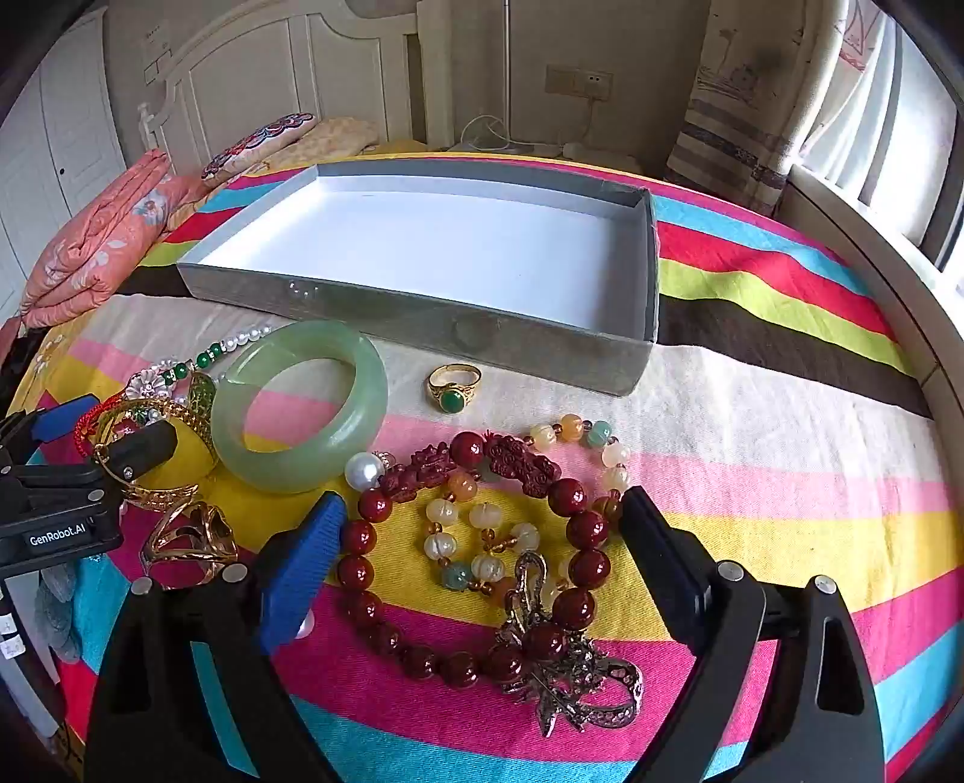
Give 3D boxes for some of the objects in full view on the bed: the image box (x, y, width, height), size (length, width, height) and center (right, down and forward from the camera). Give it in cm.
- green jade bangle: [211, 321, 177, 173]; [7.8, 7.4, 1.9]; [-7.4, 0.6, 13.6] cm

